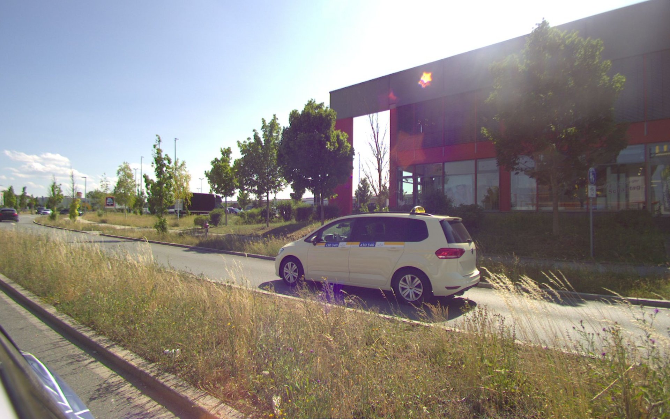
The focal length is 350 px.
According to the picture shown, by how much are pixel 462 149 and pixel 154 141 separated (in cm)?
1972

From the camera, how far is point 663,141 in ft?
56.7

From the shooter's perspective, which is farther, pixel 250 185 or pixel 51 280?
pixel 250 185

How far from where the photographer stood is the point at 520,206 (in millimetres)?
23391

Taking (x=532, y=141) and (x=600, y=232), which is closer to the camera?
(x=600, y=232)

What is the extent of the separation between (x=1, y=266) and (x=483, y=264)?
10282 millimetres

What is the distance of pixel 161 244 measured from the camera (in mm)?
17963

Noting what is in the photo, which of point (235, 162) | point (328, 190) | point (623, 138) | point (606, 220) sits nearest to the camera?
point (623, 138)

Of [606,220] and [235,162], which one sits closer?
[606,220]

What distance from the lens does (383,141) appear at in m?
11.6

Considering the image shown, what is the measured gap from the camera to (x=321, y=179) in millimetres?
21633

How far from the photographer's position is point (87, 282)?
619cm

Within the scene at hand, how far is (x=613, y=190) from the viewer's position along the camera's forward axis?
18.5 meters

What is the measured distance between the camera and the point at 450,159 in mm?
23964

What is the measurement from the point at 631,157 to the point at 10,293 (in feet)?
83.5

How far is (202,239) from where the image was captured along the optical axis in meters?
17.1

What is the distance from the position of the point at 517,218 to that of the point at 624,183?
5619 mm

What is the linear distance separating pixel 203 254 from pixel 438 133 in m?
18.0

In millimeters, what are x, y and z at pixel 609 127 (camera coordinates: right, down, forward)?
(10141, -2824, 12614)

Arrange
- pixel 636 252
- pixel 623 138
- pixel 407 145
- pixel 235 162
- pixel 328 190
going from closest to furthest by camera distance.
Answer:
1. pixel 636 252
2. pixel 623 138
3. pixel 328 190
4. pixel 235 162
5. pixel 407 145

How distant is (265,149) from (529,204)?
18227 millimetres

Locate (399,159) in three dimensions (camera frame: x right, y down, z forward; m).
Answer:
(5.30, -3.61, 26.69)

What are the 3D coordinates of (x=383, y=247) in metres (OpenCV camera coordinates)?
(0.98, 0.69, 6.32)
